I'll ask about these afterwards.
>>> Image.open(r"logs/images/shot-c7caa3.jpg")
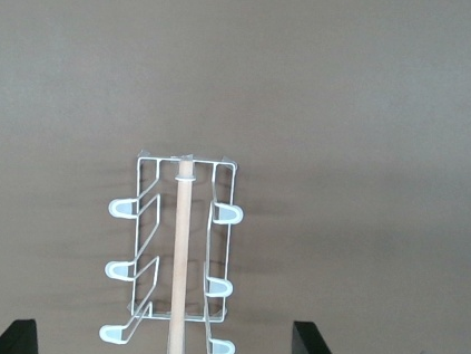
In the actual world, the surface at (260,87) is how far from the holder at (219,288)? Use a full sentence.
distance from the surface at (260,87) to the holder at (219,288) is roughly 0.277 metres
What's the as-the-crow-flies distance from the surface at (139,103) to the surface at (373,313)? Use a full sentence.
The distance separating the surface at (139,103) and the surface at (373,313) is roughly 0.450 metres.
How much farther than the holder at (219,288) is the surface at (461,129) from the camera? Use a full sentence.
The range offset of the surface at (461,129) beyond the holder at (219,288) is 0.167 metres.
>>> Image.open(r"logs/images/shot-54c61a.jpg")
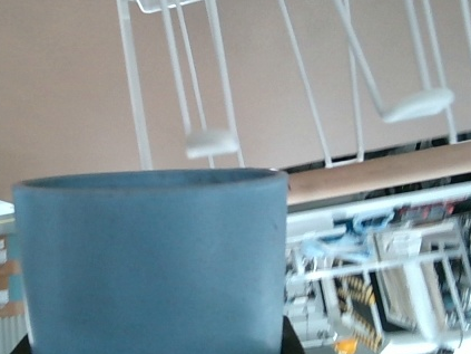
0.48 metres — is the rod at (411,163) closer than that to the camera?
Yes.
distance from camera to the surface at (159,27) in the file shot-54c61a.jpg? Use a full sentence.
The camera depth at the surface at (159,27) in the file shot-54c61a.jpg is 0.354 metres.
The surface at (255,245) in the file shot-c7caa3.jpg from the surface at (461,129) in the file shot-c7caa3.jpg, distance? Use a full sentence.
As the crow flies, the surface at (255,245) in the file shot-c7caa3.jpg to the surface at (461,129) in the file shot-c7caa3.jpg is 0.324 metres.
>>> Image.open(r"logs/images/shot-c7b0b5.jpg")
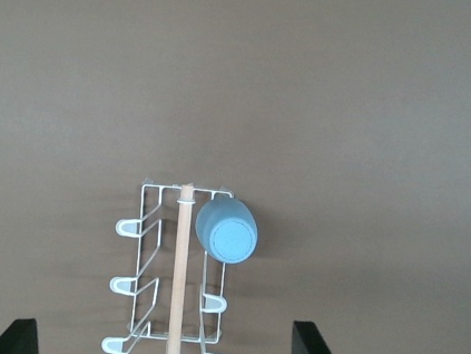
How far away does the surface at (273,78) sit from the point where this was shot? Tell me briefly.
The surface at (273,78) is at a depth of 0.648 metres.
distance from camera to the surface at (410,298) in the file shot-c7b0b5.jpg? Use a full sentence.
From the lens, the surface at (410,298) in the file shot-c7b0b5.jpg is about 0.681 metres away.
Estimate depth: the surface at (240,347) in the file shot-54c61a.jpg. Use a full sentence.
Relative to the camera, the surface at (240,347) in the file shot-54c61a.jpg sits at a depth of 0.101 metres.
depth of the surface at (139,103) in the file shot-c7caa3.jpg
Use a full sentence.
Relative to the camera, the surface at (139,103) in the file shot-c7caa3.jpg sits at a depth of 0.576 metres.
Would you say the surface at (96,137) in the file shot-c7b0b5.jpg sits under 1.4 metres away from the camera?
Yes.
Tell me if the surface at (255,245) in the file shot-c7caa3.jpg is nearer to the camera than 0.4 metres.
No.
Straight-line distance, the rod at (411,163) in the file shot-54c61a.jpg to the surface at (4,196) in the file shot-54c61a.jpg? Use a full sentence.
Measured in 3D, the distance from the rod at (411,163) in the file shot-54c61a.jpg to the surface at (4,196) in the file shot-54c61a.jpg is 0.746 metres.
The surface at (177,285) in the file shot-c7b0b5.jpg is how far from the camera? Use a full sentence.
The estimated depth of the surface at (177,285) in the file shot-c7b0b5.jpg from the camera is 0.473 metres.
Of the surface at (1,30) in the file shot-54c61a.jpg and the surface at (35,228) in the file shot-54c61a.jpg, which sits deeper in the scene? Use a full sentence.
Depth comparison of the surface at (1,30) in the file shot-54c61a.jpg and the surface at (35,228) in the file shot-54c61a.jpg: the farther is the surface at (1,30) in the file shot-54c61a.jpg.
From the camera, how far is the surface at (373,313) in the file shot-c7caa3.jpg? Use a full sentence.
The camera is separated from the surface at (373,313) in the file shot-c7caa3.jpg by 0.647 metres.
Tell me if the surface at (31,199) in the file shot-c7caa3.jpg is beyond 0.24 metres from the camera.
Yes.
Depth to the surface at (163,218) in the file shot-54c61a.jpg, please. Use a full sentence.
The z-distance from the camera to the surface at (163,218) in the file shot-54c61a.jpg is 0.084 metres.
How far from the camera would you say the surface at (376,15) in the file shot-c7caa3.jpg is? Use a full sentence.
In camera coordinates, the surface at (376,15) in the file shot-c7caa3.jpg has a depth of 0.593 metres.
